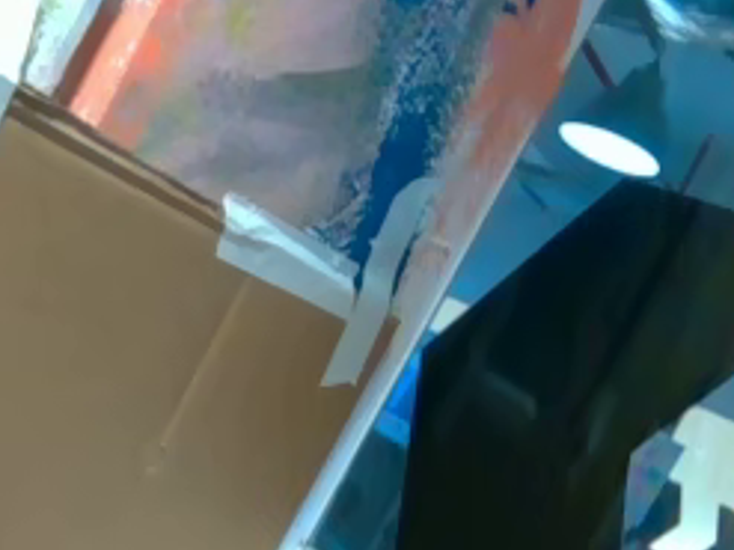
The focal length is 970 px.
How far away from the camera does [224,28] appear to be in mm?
622

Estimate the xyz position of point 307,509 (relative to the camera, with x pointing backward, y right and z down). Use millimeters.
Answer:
(-892, -56, 217)

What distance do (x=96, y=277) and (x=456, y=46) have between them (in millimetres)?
370

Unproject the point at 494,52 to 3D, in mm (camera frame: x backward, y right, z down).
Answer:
(-860, 101, -186)

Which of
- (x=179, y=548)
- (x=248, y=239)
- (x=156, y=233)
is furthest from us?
(x=179, y=548)

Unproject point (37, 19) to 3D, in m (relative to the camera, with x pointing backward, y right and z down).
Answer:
(-0.513, -0.180, -0.141)

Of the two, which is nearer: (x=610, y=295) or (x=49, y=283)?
(x=49, y=283)

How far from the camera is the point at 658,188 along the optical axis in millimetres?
859

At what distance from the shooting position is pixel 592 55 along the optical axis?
92.9 cm

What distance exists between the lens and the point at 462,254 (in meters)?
0.927

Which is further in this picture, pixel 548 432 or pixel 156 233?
pixel 548 432

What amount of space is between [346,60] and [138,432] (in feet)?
1.011

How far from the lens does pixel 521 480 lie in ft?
2.739

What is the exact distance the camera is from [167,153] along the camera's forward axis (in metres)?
0.618

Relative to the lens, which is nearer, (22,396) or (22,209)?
(22,209)

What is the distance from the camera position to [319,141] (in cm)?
72.8

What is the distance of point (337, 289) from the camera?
809 millimetres

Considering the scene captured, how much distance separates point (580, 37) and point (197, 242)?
17.93 inches

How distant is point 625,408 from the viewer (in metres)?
0.814

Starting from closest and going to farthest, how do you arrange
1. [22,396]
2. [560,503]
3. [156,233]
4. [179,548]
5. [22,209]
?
[22,209] < [22,396] < [156,233] < [179,548] < [560,503]

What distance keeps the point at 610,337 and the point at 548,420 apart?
0.084 metres

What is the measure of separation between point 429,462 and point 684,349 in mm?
226

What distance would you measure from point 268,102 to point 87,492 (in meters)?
0.302
